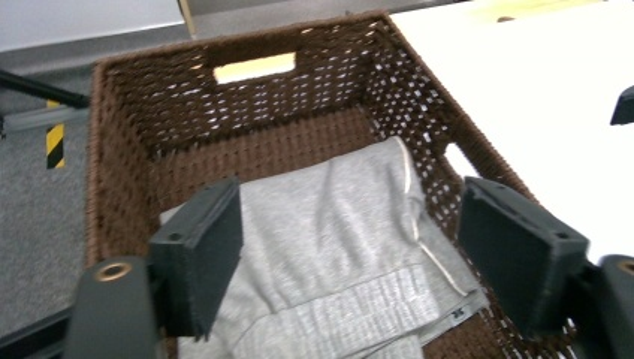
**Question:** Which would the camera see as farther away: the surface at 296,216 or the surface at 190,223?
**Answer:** The surface at 296,216

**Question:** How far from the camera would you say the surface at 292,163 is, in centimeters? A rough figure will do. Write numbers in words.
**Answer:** Thirty-five centimetres

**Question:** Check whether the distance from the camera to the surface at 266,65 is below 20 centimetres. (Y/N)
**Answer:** N

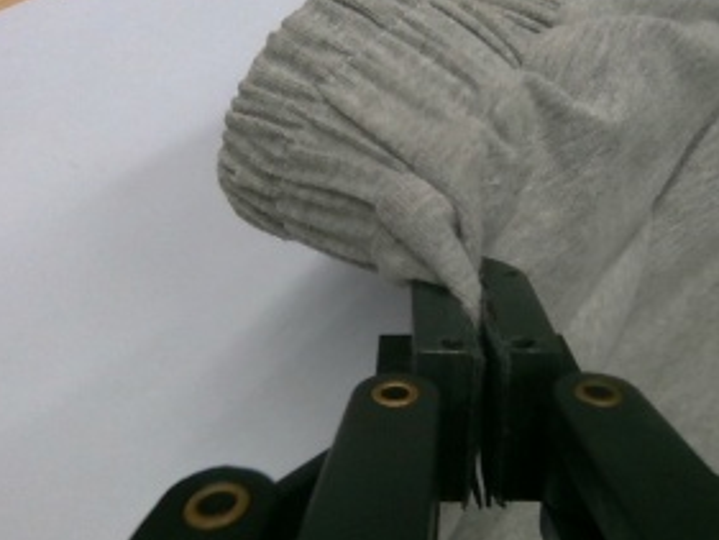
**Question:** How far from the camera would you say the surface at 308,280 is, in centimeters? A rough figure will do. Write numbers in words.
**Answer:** Twenty-one centimetres

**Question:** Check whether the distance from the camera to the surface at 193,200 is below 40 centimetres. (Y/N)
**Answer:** Y

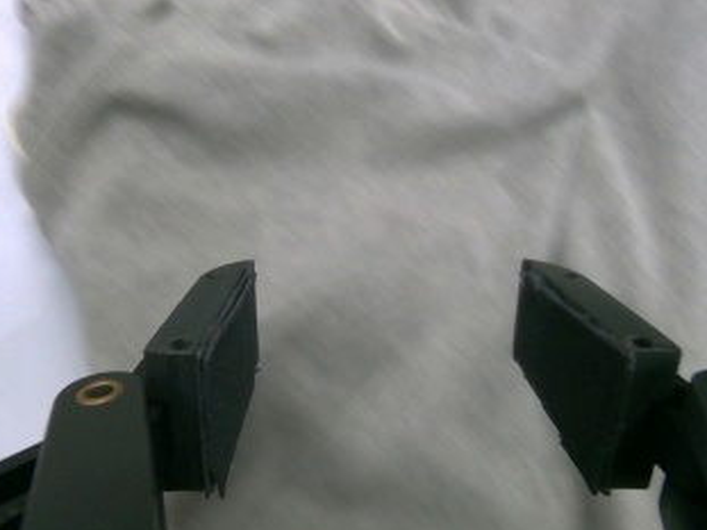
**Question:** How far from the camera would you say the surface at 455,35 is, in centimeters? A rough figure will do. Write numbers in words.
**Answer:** Twenty-three centimetres

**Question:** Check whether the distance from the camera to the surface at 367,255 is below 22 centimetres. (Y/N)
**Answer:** Y

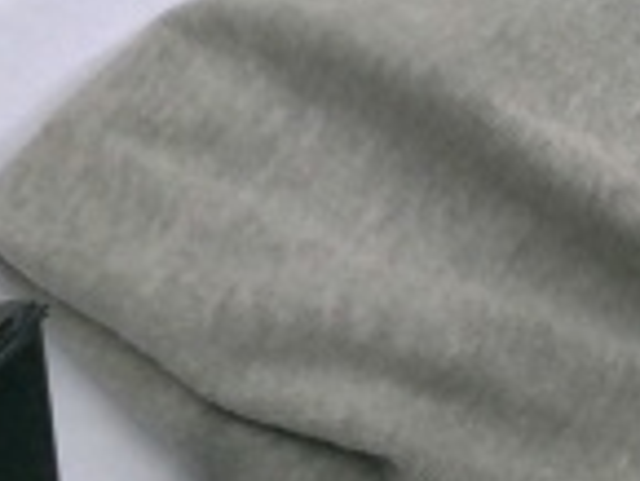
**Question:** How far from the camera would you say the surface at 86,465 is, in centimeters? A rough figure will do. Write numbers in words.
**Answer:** Fourteen centimetres

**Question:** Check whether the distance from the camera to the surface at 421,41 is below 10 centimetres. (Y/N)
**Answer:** N

